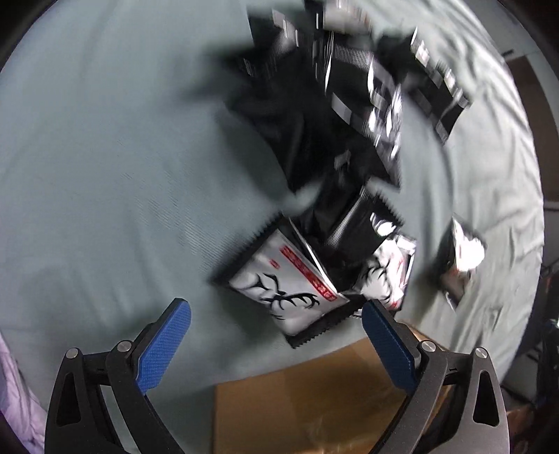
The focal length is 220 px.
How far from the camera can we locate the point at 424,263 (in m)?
0.15

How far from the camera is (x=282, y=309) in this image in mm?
119

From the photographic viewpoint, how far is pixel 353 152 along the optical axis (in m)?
0.11

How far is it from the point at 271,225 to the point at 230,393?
131 millimetres

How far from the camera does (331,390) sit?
0.379 feet

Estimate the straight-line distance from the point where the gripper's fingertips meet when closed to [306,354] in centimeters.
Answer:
6.1

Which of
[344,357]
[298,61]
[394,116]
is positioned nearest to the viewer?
[298,61]

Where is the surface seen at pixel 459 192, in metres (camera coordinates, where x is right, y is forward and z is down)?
(0.172, 0.146, -0.043)

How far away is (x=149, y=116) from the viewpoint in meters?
0.11

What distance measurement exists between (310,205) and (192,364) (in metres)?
0.14

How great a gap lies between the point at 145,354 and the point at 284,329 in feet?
0.27

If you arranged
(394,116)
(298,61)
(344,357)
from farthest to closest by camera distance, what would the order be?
(344,357) > (394,116) > (298,61)

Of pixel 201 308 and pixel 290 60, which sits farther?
pixel 201 308

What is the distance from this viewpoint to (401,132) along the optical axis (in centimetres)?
13.1

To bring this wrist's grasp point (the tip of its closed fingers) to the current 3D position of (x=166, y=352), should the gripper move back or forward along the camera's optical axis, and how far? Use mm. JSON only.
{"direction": "back", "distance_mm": 53}

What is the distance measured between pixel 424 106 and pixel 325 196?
0.443 feet

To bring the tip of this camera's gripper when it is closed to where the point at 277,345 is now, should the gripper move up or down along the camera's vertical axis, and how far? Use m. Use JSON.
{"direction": "down", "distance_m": 0.043}

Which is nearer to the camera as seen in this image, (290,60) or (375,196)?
(290,60)

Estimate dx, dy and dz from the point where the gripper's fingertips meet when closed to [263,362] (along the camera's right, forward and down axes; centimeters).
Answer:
(-1.0, 1.3, 5.9)

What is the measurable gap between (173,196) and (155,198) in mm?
12

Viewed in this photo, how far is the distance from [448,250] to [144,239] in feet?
0.81

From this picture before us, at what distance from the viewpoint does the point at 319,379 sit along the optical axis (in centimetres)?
12.9

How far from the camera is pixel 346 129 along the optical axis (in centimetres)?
10.0

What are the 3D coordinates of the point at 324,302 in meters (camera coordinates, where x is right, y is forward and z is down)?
(0.027, 0.116, 0.036)

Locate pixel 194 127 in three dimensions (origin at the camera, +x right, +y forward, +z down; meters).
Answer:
(-0.051, 0.113, -0.067)

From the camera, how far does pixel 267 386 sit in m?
0.13
